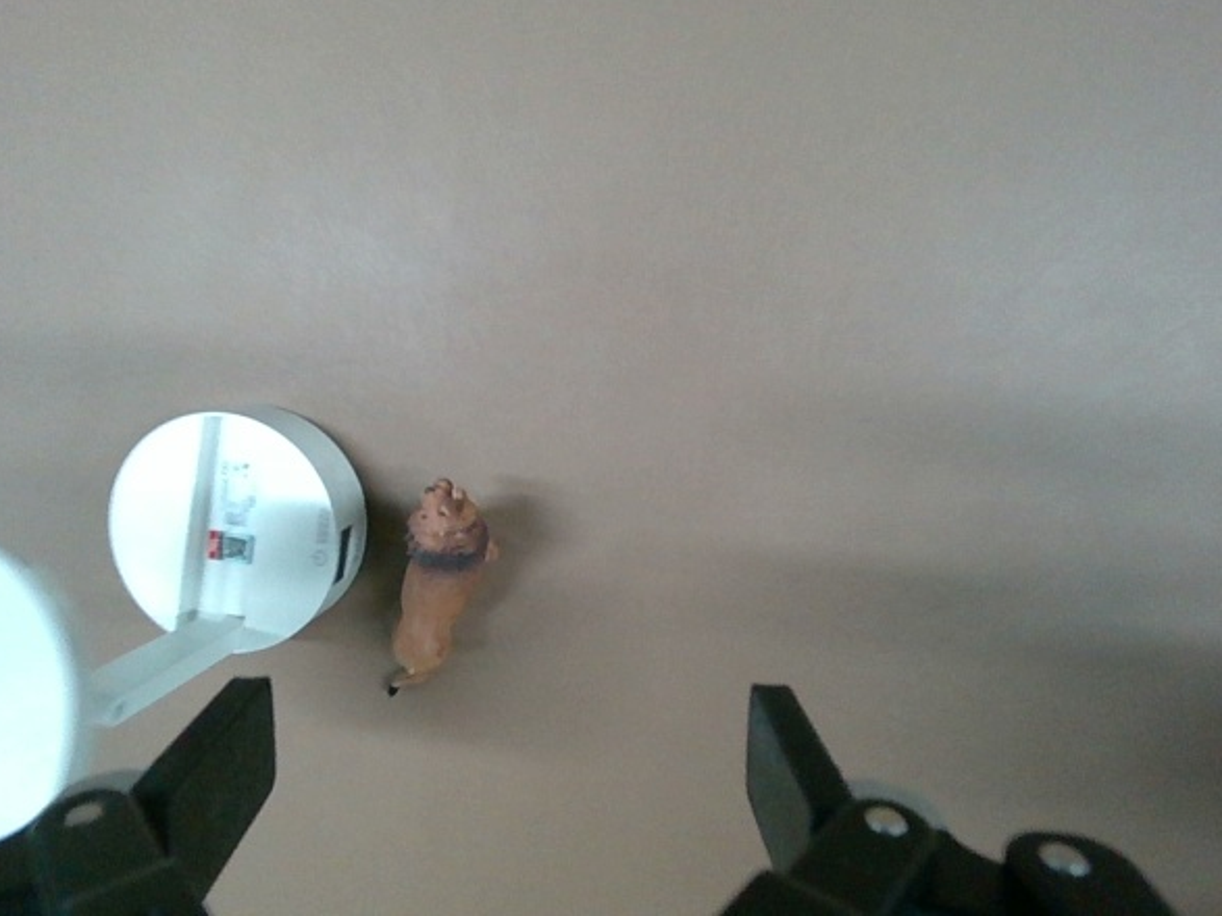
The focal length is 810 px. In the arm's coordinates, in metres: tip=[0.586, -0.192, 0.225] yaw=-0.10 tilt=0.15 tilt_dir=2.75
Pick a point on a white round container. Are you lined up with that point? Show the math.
White round container: at (238, 525)
Spot straight below the gripper: (608, 531)
Offset right in the image ~ -0.177 m
Offset up in the image ~ 0.006 m
Image right, in the arm's axes = (cos(yaw), sin(yaw)) = (cos(-0.10), sin(-0.10)) = (0.995, -0.100)
Image up, in the arm's axes = (-sin(yaw), cos(yaw)) = (0.100, 0.995)
Move = offset right * image right + offset up * image up = -0.177 * (0.995, -0.100) + 0.006 * (0.100, 0.995) = (-0.176, 0.024) m
New position = tip + move = (0.586, -0.192) + (-0.176, 0.024) = (0.410, -0.168) m
Length of the move = sqrt((-0.176)**2 + 0.024**2) = 0.178 m
Lined up (within 0.02 m)? 0.178 >= 0.02, so no
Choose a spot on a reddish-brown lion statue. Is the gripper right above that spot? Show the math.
Reddish-brown lion statue: at (442, 611)
Spot straight below the gripper: (608, 531)
Offset right in the image ~ -0.070 m
Offset up in the image ~ -0.027 m
Image right, in the arm's axes = (cos(yaw), sin(yaw)) = (cos(-0.10), sin(-0.10)) = (0.995, -0.100)
Image up, in the arm's axes = (-sin(yaw), cos(yaw)) = (0.100, 0.995)
Move = offset right * image right + offset up * image up = -0.070 * (0.995, -0.100) + (-0.027) * (0.100, 0.995) = (-0.072, -0.020) m
New position = tip + move = (0.586, -0.192) + (-0.072, -0.020) = (0.514, -0.212) m
Length of the move = sqrt((-0.072)**2 + (-0.020)**2) = 0.075 m
Lined up (within 0.02 m)? 0.075 >= 0.02, so no
